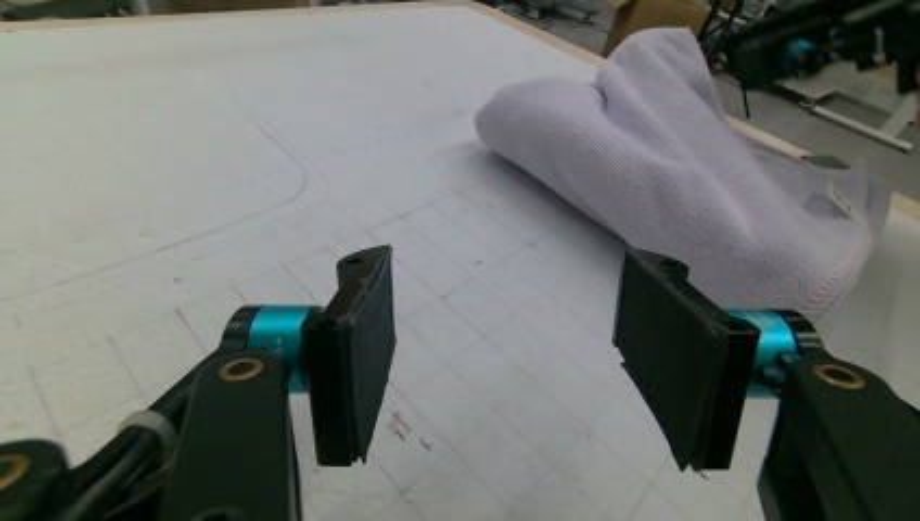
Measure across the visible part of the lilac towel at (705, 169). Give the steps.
Real span ≈ 14.8 cm
Endpoints: (580, 83), (857, 274)
Apparent span = sqrt((857 - 580)^2 + (274 - 83)^2) = 336 px
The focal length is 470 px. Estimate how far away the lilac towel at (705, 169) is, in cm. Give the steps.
Distance = focal length * real span / apparent span = 470 * 14.8 / 336 = 20.7 cm
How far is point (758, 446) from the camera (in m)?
0.159
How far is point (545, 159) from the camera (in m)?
0.232
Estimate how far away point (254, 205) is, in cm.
20.2
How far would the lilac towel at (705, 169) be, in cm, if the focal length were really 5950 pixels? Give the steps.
Distance = focal length * real span / apparent span = 5950 * 14.8 / 336 = 262.1 cm
